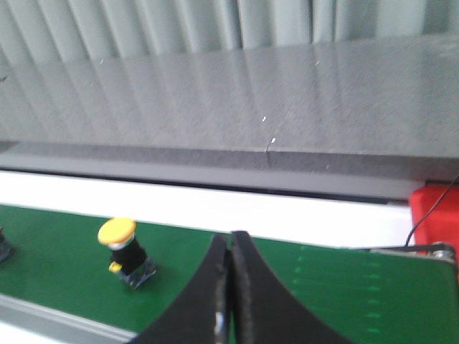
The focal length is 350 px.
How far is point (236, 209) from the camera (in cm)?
57.7
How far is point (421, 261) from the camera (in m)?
0.35
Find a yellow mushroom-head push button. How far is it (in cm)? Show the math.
Pixel: (131, 263)
Edges: (109, 220), (140, 284)
Size in pixels = sqrt((140 - 109)**2 + (284 - 220)**2) = 71 px
Real size ~ 7.8 cm
Distance = focal length * real size / size in pixels = 350 * 7.8 / 71 = 38.5 cm
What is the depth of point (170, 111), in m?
0.74
